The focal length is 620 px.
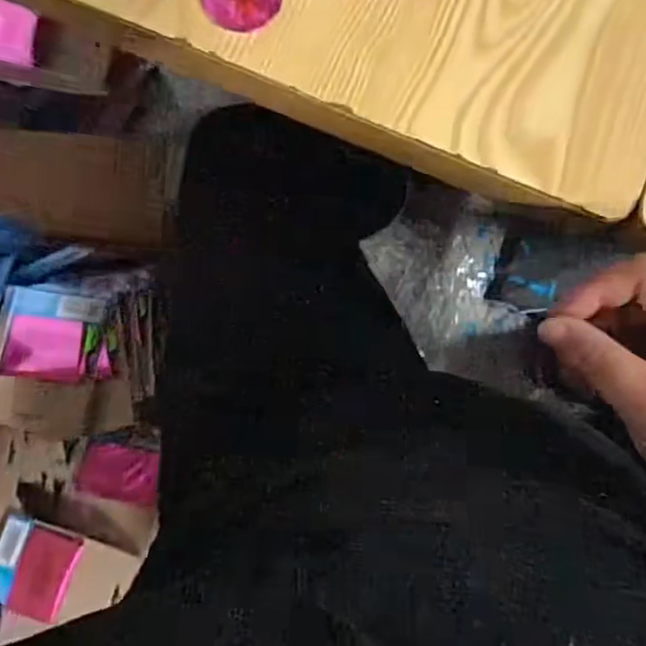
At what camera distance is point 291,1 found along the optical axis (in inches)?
13.02

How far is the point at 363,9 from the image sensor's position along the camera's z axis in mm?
331

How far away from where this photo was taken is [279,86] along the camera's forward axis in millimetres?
326

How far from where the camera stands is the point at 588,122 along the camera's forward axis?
1.073 feet

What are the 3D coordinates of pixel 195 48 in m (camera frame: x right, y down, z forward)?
(-0.069, -0.150, 0.327)

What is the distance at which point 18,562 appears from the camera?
0.705 meters

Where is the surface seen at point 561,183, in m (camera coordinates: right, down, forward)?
(0.128, -0.076, 0.323)

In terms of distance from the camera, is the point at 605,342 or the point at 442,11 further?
the point at 442,11

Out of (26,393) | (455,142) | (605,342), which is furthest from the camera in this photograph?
(26,393)

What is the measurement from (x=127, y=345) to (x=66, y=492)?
19.4 cm

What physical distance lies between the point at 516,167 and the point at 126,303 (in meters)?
0.497

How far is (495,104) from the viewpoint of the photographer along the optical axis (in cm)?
32.8

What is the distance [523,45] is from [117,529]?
26.92 inches

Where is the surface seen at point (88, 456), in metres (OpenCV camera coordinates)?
(-0.275, 0.153, 0.751)

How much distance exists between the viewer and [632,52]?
0.331 metres

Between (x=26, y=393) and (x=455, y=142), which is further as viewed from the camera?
(x=26, y=393)

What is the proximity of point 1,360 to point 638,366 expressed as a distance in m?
0.639

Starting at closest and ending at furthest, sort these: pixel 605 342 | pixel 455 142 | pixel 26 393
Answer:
pixel 605 342 < pixel 455 142 < pixel 26 393

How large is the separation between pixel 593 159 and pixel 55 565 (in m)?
0.682

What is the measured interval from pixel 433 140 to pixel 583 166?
0.271ft

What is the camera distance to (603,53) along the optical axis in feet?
1.086

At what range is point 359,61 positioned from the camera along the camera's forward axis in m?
0.328

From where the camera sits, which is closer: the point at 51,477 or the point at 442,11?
the point at 442,11
